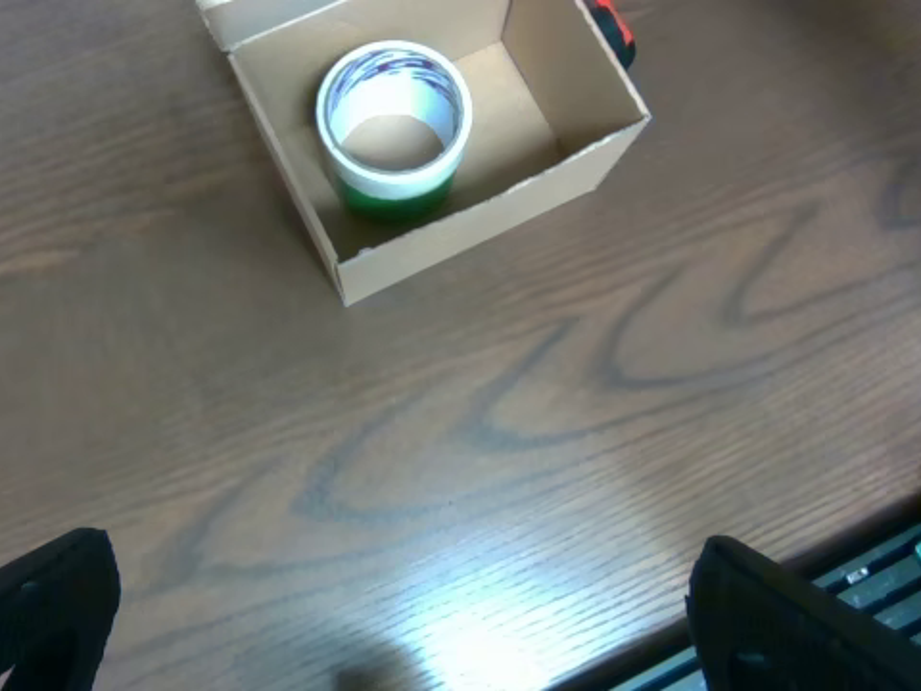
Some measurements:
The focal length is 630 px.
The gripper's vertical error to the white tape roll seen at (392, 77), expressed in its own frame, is 52 millimetres up.
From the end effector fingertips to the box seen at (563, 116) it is 387 millimetres.
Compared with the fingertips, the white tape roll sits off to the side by 5 millimetres to the left.
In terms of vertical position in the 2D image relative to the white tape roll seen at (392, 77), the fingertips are further down.
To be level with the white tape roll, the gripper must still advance 351 millimetres.
